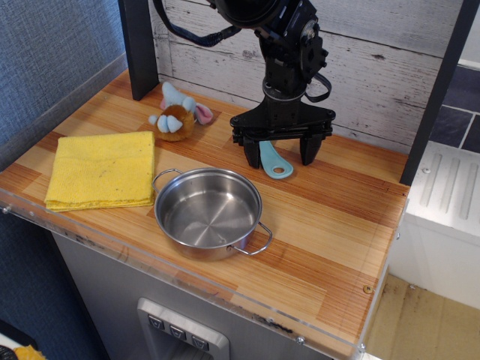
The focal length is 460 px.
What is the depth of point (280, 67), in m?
0.381
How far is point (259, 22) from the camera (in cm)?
28.3
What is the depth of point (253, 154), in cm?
47.1
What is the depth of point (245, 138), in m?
0.452
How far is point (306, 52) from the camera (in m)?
0.358
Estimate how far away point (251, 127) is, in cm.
45.5
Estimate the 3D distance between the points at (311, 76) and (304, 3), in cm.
7.8
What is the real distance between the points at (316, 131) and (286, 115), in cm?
4.3
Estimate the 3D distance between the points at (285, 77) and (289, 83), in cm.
0.6
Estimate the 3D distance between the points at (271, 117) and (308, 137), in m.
0.049
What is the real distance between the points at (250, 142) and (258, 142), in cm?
1.0
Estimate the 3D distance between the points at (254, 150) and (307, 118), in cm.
6.2
